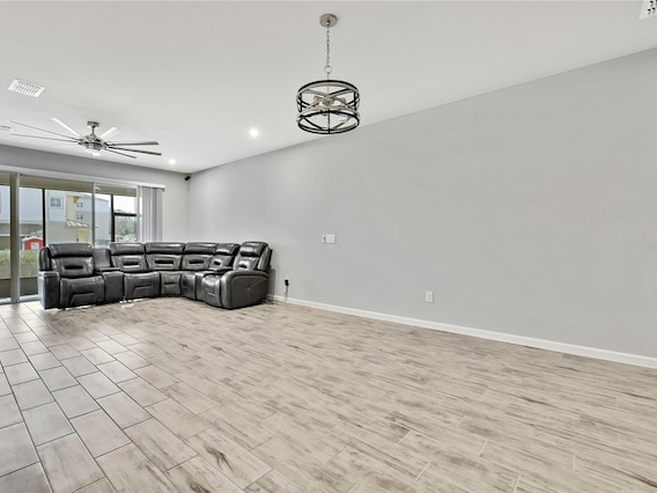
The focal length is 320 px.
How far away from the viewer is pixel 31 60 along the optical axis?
9.13 ft

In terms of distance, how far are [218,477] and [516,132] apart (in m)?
3.96

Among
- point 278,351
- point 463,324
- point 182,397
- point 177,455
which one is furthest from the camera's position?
point 463,324

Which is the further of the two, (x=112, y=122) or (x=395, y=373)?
(x=112, y=122)

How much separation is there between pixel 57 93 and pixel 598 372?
5981 millimetres

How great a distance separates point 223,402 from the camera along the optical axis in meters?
2.18

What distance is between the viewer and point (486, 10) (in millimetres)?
2297

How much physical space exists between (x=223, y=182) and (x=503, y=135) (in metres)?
5.45

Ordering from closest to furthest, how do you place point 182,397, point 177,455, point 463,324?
point 177,455
point 182,397
point 463,324

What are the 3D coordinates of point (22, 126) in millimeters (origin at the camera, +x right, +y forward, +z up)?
(-4370, 4398, 1709)

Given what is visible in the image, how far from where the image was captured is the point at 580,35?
2628mm

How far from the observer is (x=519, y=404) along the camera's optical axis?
2.23m

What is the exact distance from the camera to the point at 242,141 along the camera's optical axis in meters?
5.31

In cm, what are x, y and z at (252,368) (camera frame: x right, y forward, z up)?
(-67, 275, -106)

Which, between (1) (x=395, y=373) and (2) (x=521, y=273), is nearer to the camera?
(1) (x=395, y=373)

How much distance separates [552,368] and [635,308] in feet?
3.12

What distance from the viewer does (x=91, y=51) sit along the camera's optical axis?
2.67 meters

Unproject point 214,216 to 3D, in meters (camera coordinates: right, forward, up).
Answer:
(-2.63, 7.23, 0.68)

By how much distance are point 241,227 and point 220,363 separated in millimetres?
4085

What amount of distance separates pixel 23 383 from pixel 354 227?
387 centimetres

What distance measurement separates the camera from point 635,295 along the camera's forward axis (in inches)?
115

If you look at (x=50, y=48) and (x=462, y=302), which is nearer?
(x=50, y=48)

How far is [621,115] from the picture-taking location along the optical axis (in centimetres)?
297
